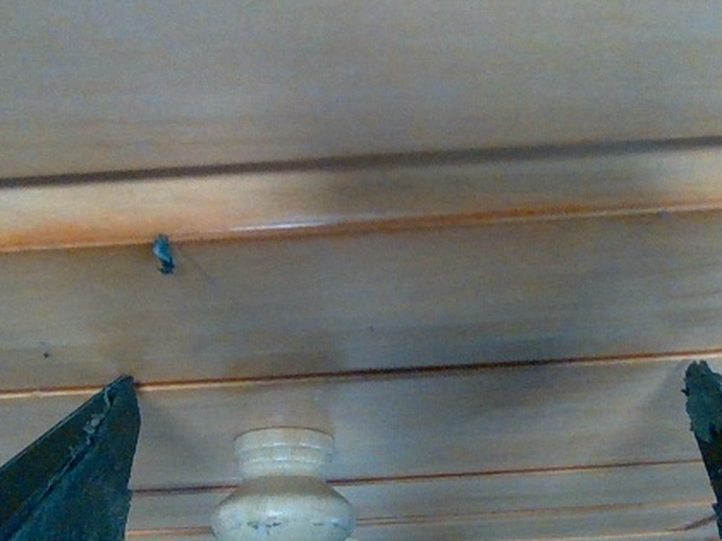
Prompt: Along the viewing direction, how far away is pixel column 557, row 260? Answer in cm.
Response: 7 centimetres

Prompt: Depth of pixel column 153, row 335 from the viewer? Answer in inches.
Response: 3 inches

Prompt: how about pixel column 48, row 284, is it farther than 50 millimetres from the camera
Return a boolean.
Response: True

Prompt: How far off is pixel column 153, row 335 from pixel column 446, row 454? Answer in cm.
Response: 6 centimetres

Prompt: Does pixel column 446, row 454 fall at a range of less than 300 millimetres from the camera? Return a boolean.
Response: True

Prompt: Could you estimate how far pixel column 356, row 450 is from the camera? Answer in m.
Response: 0.12 metres

